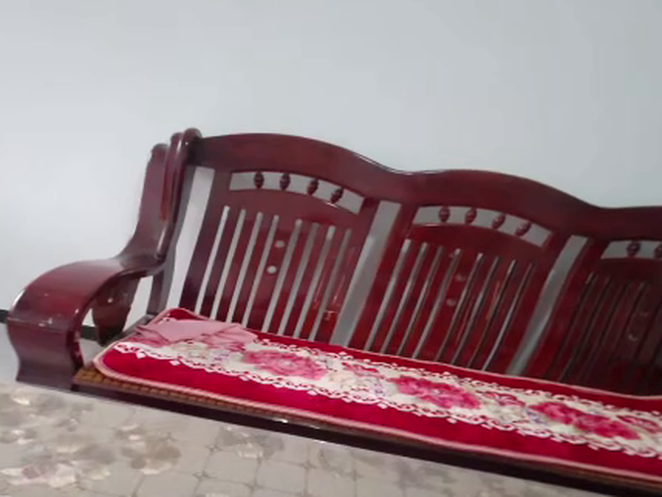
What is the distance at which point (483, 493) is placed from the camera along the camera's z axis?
52.9 centimetres

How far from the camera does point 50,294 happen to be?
813 millimetres

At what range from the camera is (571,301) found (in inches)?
56.36

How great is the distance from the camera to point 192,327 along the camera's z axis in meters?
1.198

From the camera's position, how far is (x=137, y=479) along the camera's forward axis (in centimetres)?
41.5

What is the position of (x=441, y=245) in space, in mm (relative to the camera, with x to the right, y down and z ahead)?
(284, 3, 1398)

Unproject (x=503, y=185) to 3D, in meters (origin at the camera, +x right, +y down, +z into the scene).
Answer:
(0.416, -0.185, 1.387)

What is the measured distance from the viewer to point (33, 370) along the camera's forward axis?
80.5 cm

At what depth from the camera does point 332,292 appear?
1344 mm

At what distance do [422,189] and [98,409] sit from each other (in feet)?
3.529

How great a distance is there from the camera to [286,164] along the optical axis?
1353mm

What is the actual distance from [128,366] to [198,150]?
0.788 m

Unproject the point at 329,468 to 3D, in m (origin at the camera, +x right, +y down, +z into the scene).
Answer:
(0.001, 0.338, 0.512)

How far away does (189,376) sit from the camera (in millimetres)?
867
